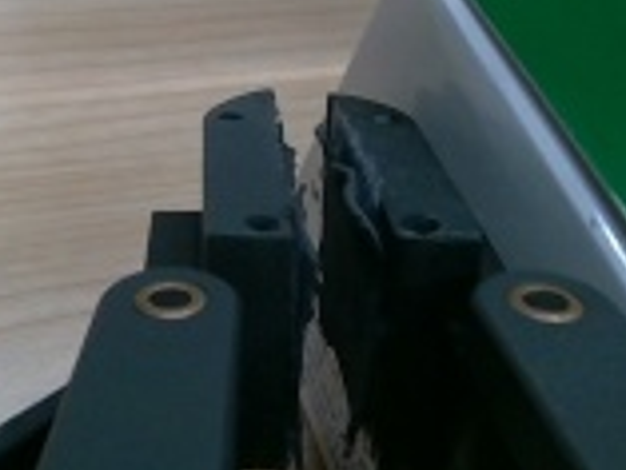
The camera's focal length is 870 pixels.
Operator: Distance from the spot at 560,13 to the spot at 277,424, in centimetres? A rough figure will do. Return JSON.
Robot: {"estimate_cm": 5}
Operator: Along the viewing direction, how far away is the spot at 277,424, in centimetres? A rough figure will do. Return JSON.
Robot: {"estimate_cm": 8}
Operator: What's the distance to the spot at 137,244 from the camera position, in centimetres? A rough figure will do. Return JSON.
Robot: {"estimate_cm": 15}
